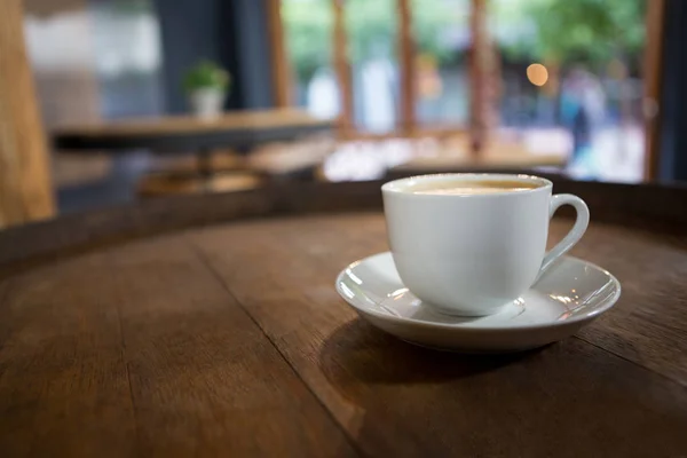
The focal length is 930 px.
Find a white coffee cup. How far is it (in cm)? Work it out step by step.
Pixel: (473, 238)
Endpoints: (391, 243), (585, 229)
Span in the image = √((585 − 391)² + (243 − 229)²) = 195 px
Real span ≈ 10.5 cm
Depth = focal length × real span ÷ span in the image = 930 × 10.5 ÷ 195 = 50.1 cm
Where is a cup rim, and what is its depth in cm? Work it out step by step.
Pixel: (523, 178)
Endpoints: (381, 187), (551, 182)
Span in the image = √((551 − 381)² + (187 − 182)²) = 170 px
Real span ≈ 10.0 cm
Depth = focal length × real span ÷ span in the image = 930 × 10.0 ÷ 170 = 54.7 cm
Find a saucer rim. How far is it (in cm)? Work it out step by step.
Pixel: (488, 329)
Endpoints: (337, 292), (612, 306)
Span in the image = √((612 − 337)² + (306 − 292)²) = 275 px
Real span ≈ 14.3 cm
Depth = focal length × real span ÷ span in the image = 930 × 14.3 ÷ 275 = 48.4 cm
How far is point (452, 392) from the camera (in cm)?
45.4
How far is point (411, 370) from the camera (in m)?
0.474
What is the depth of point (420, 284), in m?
0.514
